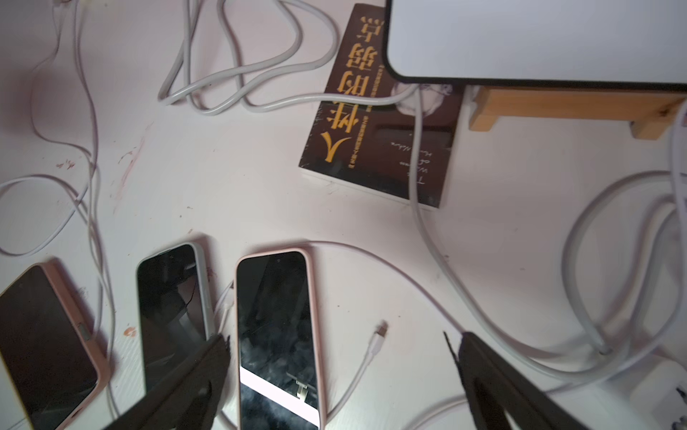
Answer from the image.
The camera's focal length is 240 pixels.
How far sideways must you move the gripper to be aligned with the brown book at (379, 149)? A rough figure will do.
Approximately 0.04m to the right.

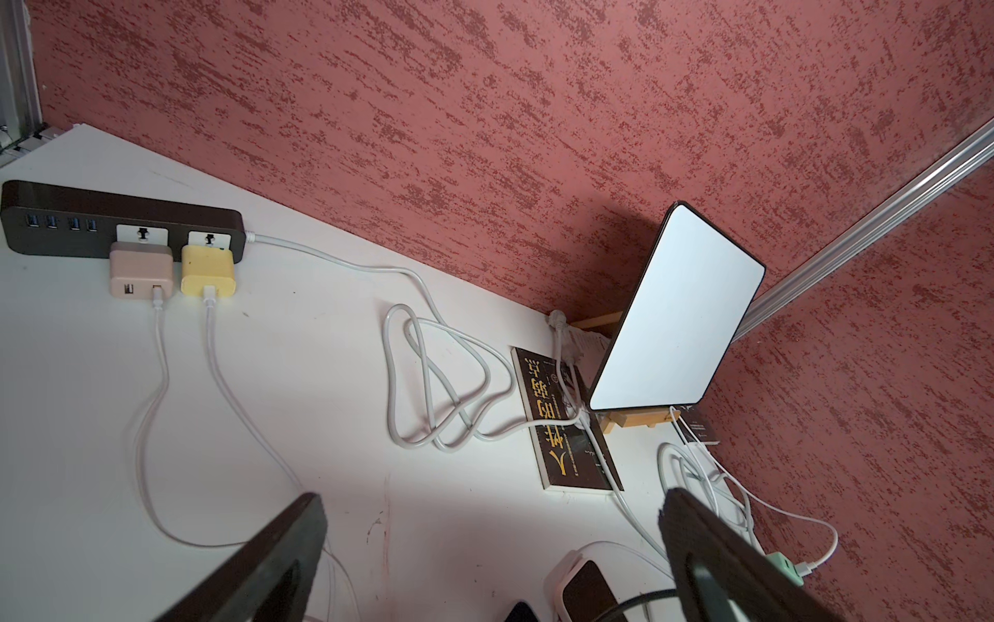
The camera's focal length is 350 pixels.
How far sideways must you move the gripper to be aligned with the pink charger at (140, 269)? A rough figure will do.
Approximately 0.31m to the left.

